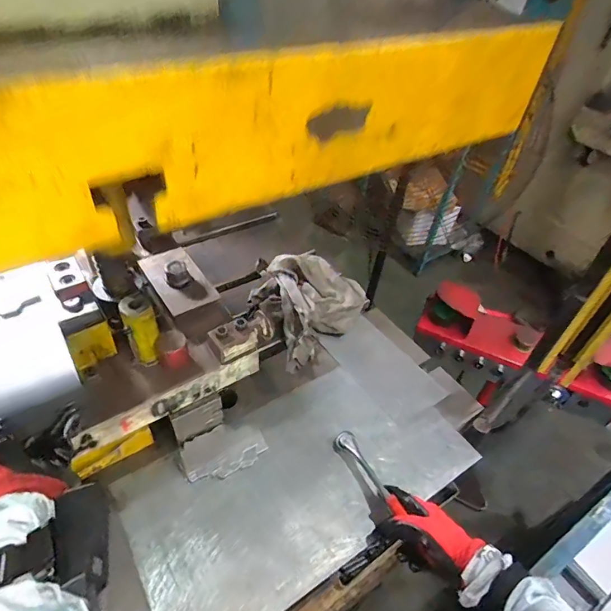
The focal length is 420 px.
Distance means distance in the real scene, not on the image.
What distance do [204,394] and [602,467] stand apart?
6.072 feet

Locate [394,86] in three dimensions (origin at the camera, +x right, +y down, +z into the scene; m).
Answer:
(0.062, -0.152, 0.296)

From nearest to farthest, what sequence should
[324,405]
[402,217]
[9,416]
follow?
[9,416] < [324,405] < [402,217]

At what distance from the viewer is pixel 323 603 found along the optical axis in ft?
3.87

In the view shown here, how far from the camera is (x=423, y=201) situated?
2.31 m

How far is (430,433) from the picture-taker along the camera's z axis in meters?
0.69

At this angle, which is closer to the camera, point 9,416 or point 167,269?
point 9,416

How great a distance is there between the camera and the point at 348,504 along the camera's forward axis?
0.61 m

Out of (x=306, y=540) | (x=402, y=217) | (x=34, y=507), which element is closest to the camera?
(x=34, y=507)

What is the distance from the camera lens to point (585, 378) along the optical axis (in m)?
1.10

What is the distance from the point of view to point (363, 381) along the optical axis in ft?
2.49

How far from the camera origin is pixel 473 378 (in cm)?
130.1

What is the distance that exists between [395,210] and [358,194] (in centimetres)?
29.5

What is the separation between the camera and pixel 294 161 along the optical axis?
288mm

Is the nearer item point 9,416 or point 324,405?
point 9,416

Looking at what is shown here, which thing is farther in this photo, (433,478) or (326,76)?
(433,478)

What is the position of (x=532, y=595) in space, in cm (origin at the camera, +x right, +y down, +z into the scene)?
(22.7, 28.9, 42.2)

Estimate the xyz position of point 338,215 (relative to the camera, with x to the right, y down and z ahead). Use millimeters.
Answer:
(224, -613, 2904)

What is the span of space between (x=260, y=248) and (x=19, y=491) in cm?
80.4

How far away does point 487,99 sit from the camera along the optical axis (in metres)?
0.37

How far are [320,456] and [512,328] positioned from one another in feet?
2.56

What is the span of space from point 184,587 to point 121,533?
11.0cm

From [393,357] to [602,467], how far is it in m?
1.52
